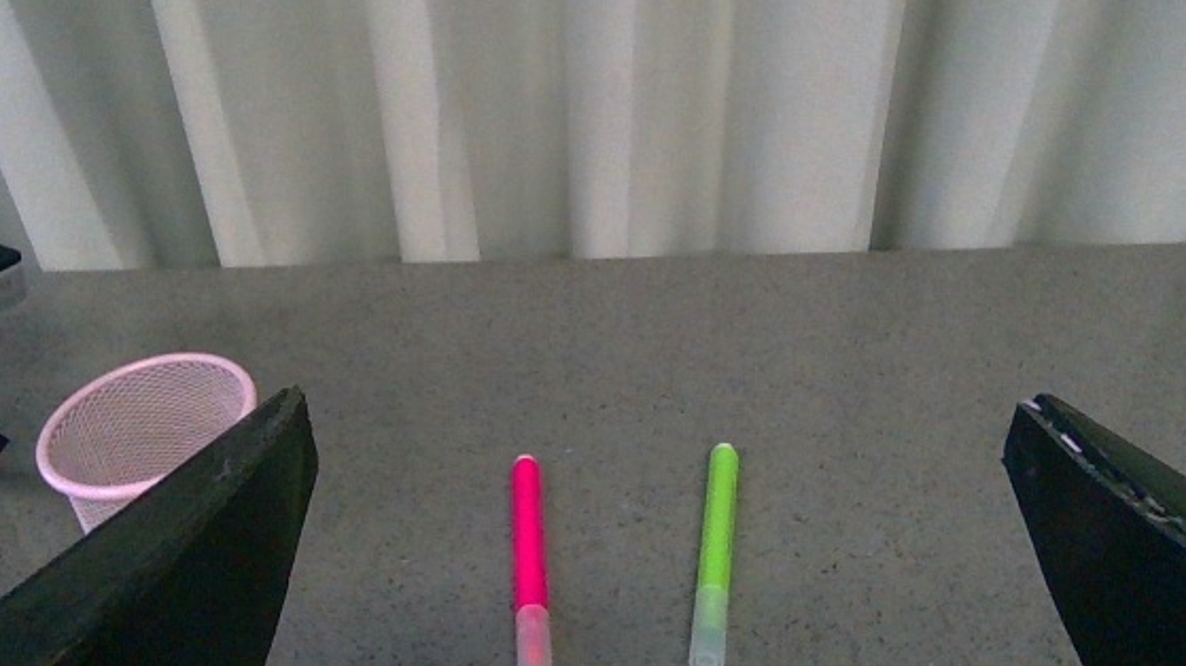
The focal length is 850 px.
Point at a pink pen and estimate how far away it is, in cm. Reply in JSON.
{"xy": [529, 548], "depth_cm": 42.1}
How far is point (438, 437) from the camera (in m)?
0.503
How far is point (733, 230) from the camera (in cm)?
71.8
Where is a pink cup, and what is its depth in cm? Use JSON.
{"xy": [143, 433], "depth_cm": 41.1}
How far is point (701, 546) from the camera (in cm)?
42.5
